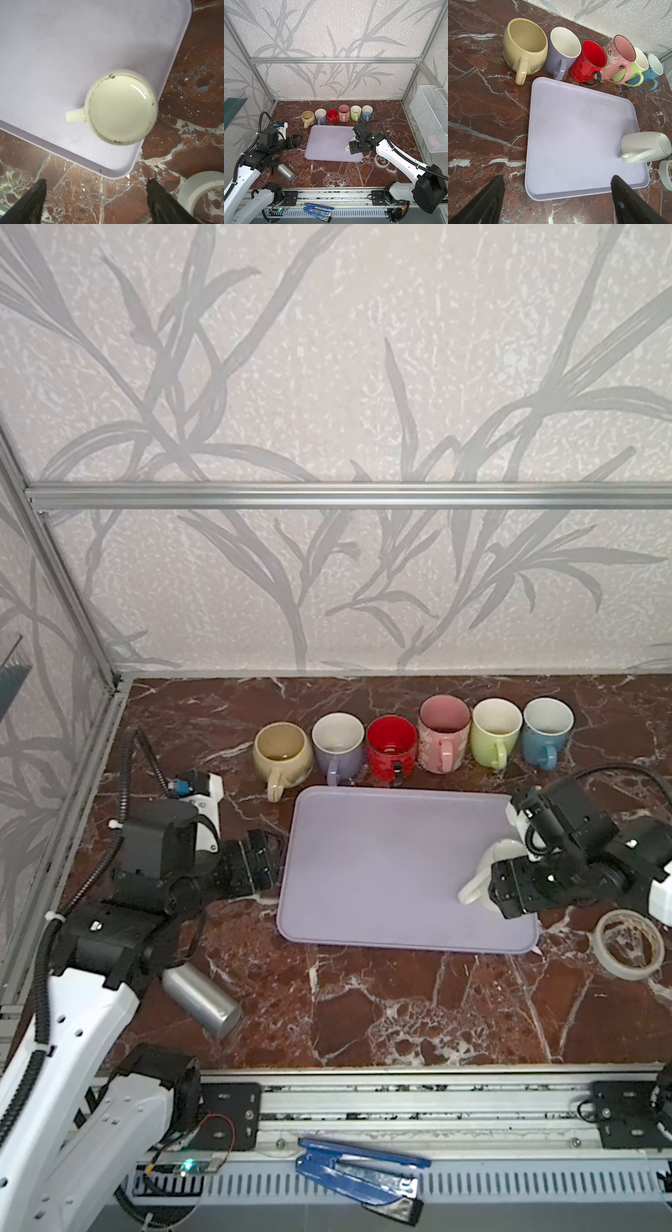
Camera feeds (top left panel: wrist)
required lateral move for the lavender tray located at (17, 58) - left
gripper-frame vertical shift to the white mug located at (122, 108) - up 0.046 m
the white mug located at (122, 108) side relative to gripper (left/right) - right
the lavender tray located at (17, 58) depth value - 0.225 m
wrist cam up-down from the tool axis to the lavender tray located at (17, 58) - up 0.068 m
